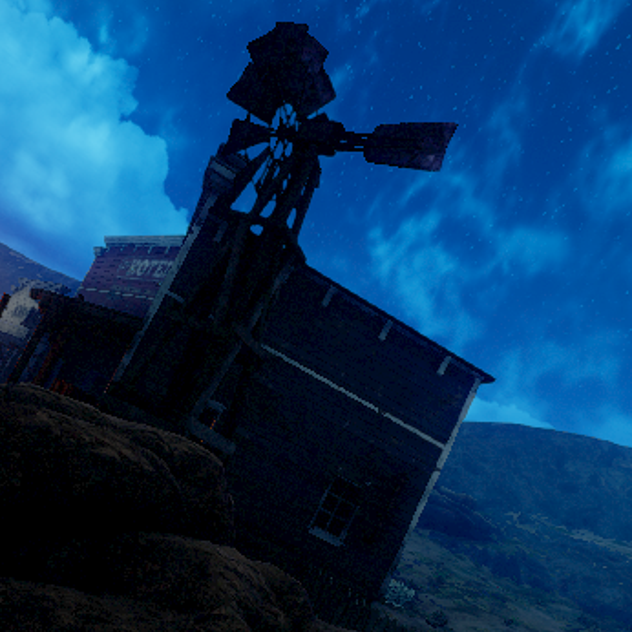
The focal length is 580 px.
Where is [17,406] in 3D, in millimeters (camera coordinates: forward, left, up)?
(2656, 1443, -436)

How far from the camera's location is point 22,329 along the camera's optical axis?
138 ft

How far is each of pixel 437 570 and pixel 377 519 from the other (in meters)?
26.3

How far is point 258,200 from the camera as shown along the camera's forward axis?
8730 millimetres

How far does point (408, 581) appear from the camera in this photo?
33786 mm

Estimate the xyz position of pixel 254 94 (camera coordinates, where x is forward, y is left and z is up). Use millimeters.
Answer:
(8594, 886, 2943)

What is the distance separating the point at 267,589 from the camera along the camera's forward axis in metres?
2.73

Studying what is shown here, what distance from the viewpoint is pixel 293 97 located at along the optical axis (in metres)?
9.52

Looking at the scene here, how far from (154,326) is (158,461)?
10.2m

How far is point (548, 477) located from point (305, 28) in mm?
69933

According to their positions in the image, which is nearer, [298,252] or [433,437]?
[298,252]

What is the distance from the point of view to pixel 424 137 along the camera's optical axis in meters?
8.66

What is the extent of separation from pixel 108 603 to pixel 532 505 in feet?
223

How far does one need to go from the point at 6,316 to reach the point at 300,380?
40410 millimetres

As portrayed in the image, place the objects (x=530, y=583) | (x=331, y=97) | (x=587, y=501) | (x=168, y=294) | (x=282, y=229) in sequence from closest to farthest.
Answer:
1. (x=282, y=229)
2. (x=331, y=97)
3. (x=168, y=294)
4. (x=530, y=583)
5. (x=587, y=501)

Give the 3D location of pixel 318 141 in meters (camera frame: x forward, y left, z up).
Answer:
(9.02, 0.01, 2.41)

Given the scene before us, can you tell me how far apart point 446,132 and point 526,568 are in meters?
46.6

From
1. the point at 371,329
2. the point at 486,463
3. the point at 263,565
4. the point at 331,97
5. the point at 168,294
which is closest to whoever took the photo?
the point at 263,565

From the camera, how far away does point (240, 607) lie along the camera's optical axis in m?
2.24

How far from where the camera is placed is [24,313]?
43.6 meters

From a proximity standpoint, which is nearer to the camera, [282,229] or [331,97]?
[282,229]

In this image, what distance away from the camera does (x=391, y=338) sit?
1473 cm

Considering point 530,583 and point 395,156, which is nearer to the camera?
point 395,156
